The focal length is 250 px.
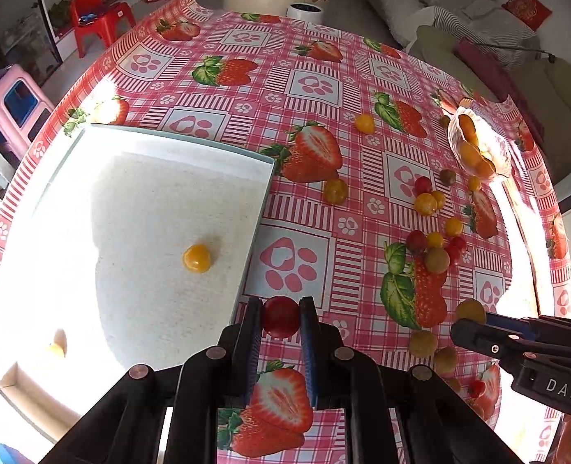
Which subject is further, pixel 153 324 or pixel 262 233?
pixel 262 233

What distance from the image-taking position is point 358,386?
0.06 meters

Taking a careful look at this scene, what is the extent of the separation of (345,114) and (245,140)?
0.13 metres

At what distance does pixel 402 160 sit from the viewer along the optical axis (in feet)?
0.91

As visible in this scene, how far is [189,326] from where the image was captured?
0.17 metres

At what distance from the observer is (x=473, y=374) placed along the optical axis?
190 mm

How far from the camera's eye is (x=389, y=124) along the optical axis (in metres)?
0.30

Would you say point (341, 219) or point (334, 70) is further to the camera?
point (334, 70)

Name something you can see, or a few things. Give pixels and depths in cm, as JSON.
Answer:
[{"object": "white tray", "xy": [147, 205], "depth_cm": 20.1}]

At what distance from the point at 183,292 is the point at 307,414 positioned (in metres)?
0.14

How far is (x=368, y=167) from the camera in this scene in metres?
0.26

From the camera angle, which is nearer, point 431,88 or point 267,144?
point 267,144

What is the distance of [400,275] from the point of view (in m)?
0.22

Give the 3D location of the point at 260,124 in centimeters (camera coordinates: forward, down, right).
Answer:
(25.9, -11.7, -2.7)

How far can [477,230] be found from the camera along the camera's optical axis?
26.0 centimetres

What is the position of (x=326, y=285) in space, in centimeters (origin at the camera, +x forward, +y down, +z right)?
(20.5, 4.4, 3.4)

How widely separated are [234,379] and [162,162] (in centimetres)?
21.5

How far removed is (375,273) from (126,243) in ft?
0.72
